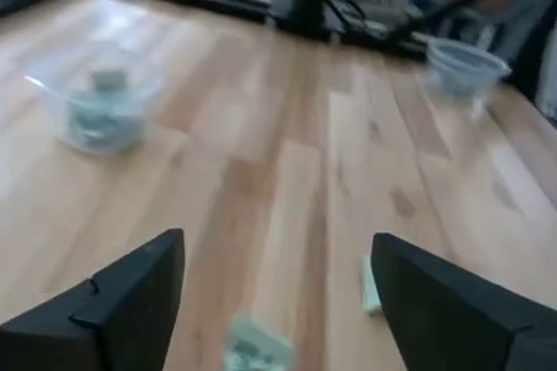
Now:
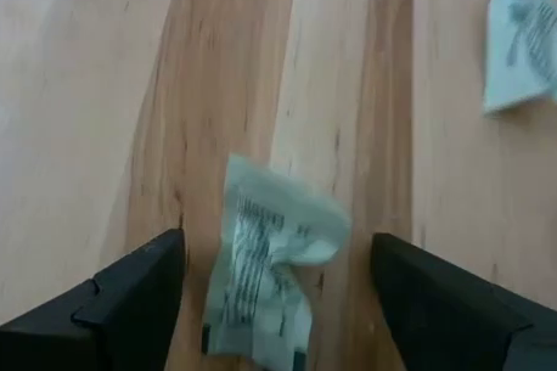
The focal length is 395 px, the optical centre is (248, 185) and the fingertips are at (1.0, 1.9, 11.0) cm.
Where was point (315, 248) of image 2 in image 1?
[275, 369]
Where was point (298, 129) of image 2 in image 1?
[266, 304]
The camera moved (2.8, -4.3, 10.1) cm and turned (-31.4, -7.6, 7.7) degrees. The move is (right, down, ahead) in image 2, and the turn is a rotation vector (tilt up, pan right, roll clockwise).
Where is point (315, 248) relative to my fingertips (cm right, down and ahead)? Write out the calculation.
Match in image 1: (275, 369)
Lens distortion: small
With the camera's turn undone = (275, 369) rotated by (31.4, 7.6, -7.7) degrees = (334, 134)
Disparity in y = 134 − 248 = -114 px
Pixels from centre = 134 − 185 = -51 px
Depth = (focal length × move down − pixels from centre × move ahead) ÷ disparity = (395 × (-4.3) − (-51) × 10.1) ÷ (-114) = (-1698.5 − (-515.1)) ÷ (-114) = -1183.4 ÷ (-114) = 10.4 cm
Right of the camera = (x − centre x) × depth ÷ focal length = (315 − 248) × 10.4 ÷ 395 = 1.8 cm
Down from the camera = (y − centre y) × depth ÷ focal length = (248 − 185) × 10.4 ÷ 395 = 1.7 cm
From the fingertips = (right, down, depth) − fingertips = (1.8, 1.7, 10.4) − (1.0, 1.9, 11.0) = (0.8, -0.2, -0.6) cm
If I closed now, would that point be between the fingertips? yes
